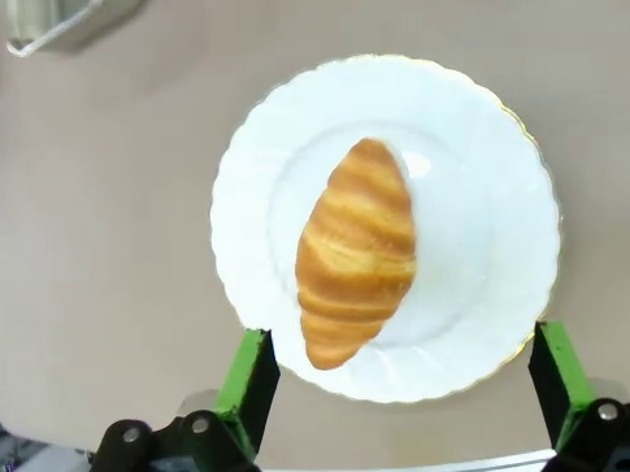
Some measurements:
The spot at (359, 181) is 31 millimeters above the table.
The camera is 282 millimeters above the table.
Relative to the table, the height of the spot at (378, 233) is 41 millimeters.
